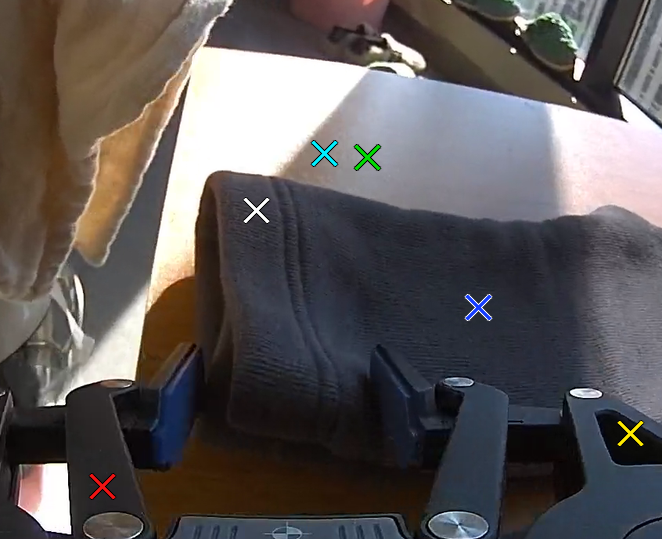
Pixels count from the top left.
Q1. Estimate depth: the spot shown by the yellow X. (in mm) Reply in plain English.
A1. The distance between the lens and the spot shown by the yellow X is 84 millimetres.

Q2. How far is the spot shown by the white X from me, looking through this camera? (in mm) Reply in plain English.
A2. In camera coordinates, the spot shown by the white X has a depth of 166 millimetres.

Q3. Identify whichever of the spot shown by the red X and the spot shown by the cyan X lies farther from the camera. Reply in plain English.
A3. Between the spot shown by the red X and the spot shown by the cyan X, the object deeper in the scene is the spot shown by the cyan X.

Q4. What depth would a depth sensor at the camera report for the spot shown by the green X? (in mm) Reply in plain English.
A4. The spot shown by the green X sits 297 millimetres from the camera.

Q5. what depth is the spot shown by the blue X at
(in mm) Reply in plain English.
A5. Measured from the camera, the spot shown by the blue X is 174 millimetres away.

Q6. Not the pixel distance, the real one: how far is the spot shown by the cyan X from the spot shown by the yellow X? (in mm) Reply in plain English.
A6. Measured point to point, the spot shown by the cyan X and the spot shown by the yellow X are 231 millimetres apart.

